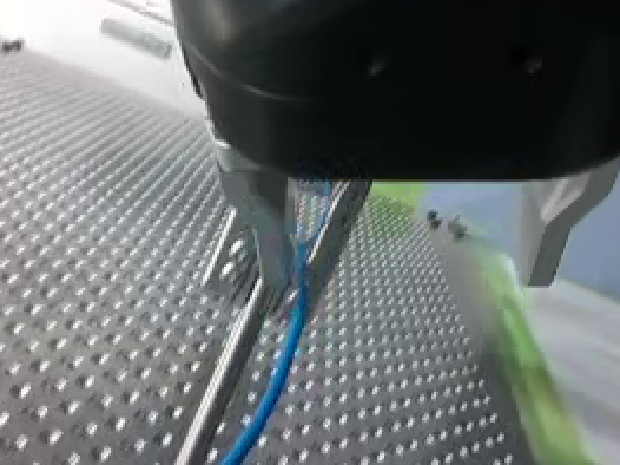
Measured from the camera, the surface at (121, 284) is four hundred seven millimetres away.
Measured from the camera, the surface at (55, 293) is three hundred seventy-three millimetres away.
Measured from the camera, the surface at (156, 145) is six hundred seventy-two millimetres away.
